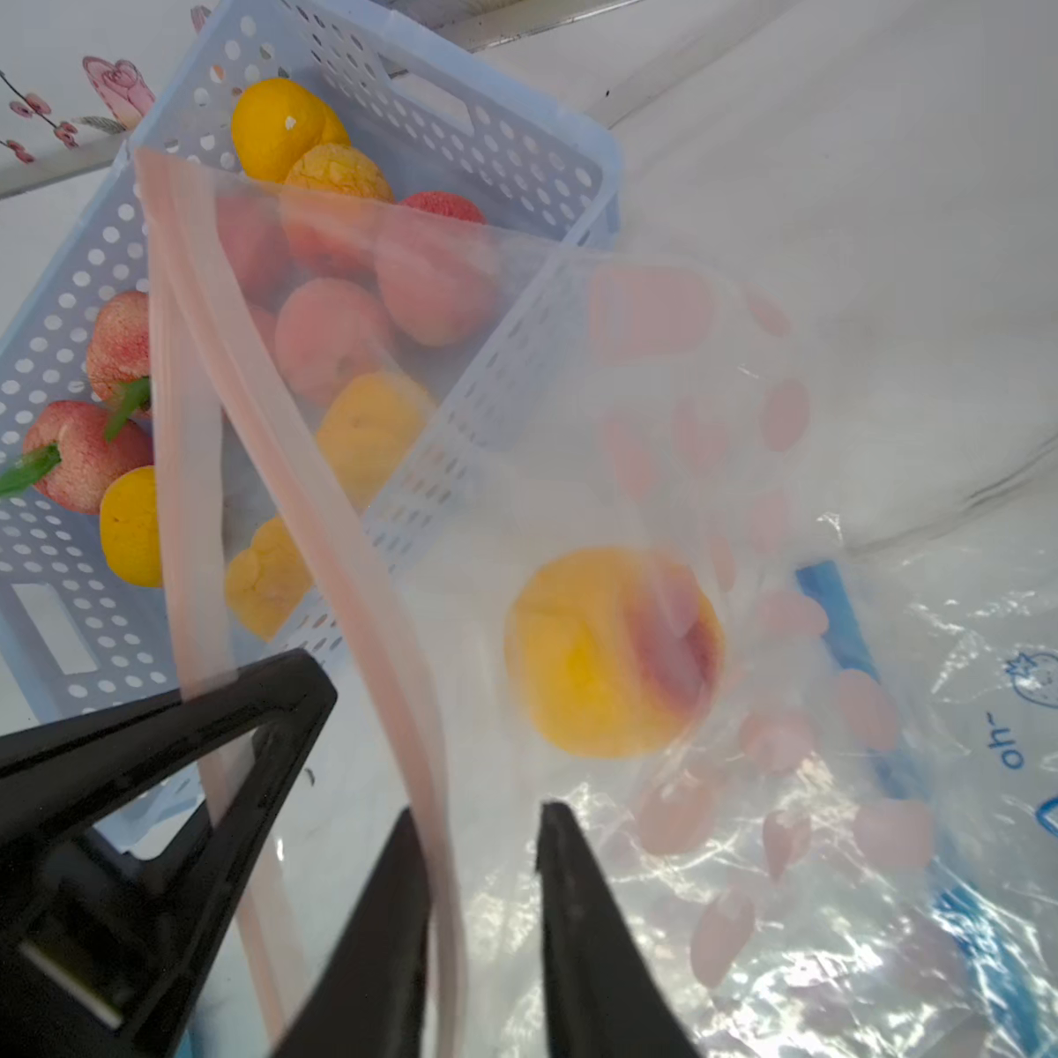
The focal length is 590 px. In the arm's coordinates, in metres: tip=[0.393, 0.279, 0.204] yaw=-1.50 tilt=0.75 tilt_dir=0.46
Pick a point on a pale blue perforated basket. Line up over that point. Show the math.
Pale blue perforated basket: pixel (457, 130)
Spot straight below the gripper: (623, 719)
Offset right in the image: about -0.059 m
Offset up in the image: about 0.255 m
Image right, in the arm's axes = (cos(yaw), sin(yaw)) = (cos(-1.50), sin(-1.50)) = (0.071, -0.997)
Image up, in the arm's axes = (-sin(yaw), cos(yaw)) = (0.997, 0.071)
Move = offset right * image right + offset up * image up = -0.059 * (0.071, -0.997) + 0.255 * (0.997, 0.071) = (0.250, 0.077) m
Target = tip + move = (0.393, 0.279) + (0.250, 0.077) = (0.643, 0.356) m
Length of the move = sqrt(0.250^2 + 0.077^2) = 0.262 m
Lined up before moving (within 0.02 m)? 0.262 >= 0.02, so no
